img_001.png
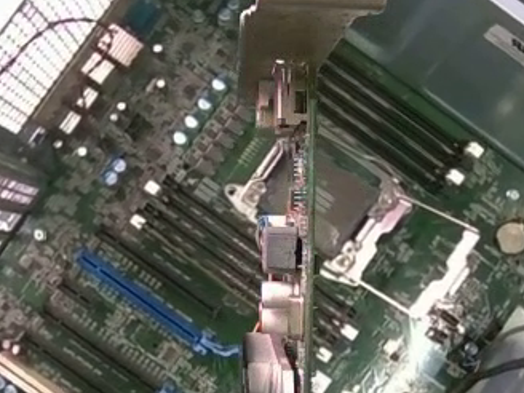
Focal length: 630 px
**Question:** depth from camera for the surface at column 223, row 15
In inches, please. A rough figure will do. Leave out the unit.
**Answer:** 16

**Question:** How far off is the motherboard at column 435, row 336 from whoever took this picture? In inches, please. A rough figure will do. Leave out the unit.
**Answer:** 15

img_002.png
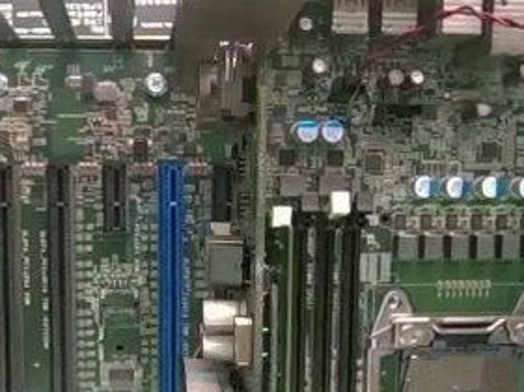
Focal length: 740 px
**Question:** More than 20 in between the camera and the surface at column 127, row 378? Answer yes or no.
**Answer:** No

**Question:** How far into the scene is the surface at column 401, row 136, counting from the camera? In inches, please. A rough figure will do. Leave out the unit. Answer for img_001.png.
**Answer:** 16

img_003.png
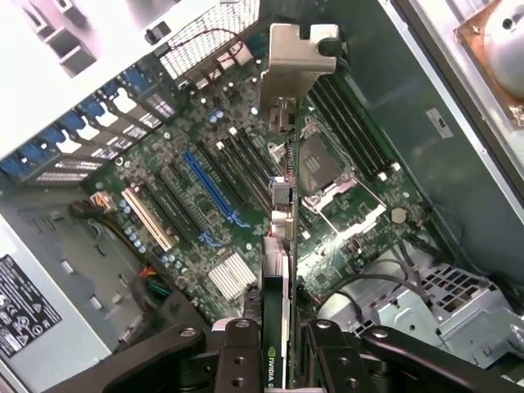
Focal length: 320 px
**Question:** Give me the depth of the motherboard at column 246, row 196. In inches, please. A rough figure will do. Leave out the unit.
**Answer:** 15

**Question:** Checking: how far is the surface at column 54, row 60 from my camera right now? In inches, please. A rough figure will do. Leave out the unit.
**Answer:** 14

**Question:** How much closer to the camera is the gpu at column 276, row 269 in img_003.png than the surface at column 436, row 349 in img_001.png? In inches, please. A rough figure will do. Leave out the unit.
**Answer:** 10

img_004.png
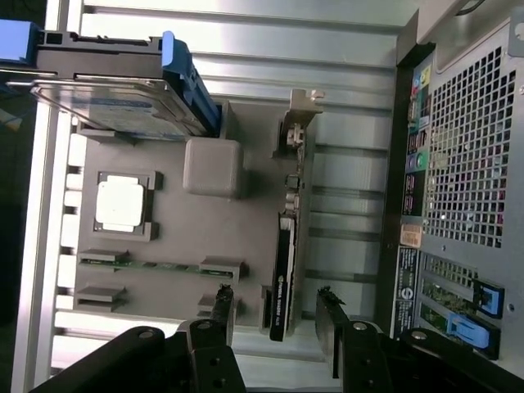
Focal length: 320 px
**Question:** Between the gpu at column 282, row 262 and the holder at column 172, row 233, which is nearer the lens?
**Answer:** gpu

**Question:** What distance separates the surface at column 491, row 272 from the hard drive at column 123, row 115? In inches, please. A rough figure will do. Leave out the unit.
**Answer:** 9

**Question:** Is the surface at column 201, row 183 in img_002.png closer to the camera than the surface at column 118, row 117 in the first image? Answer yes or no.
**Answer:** Yes

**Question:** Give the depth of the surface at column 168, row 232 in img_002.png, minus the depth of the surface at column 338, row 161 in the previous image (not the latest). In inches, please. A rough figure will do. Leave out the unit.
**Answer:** -5

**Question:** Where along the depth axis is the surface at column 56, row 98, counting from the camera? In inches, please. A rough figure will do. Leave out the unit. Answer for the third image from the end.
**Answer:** 11

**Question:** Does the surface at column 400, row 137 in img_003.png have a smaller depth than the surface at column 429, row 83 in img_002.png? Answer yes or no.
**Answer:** No

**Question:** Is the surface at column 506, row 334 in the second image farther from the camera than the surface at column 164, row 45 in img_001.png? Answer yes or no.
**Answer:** No

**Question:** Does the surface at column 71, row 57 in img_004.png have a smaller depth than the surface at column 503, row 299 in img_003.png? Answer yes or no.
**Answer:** Yes

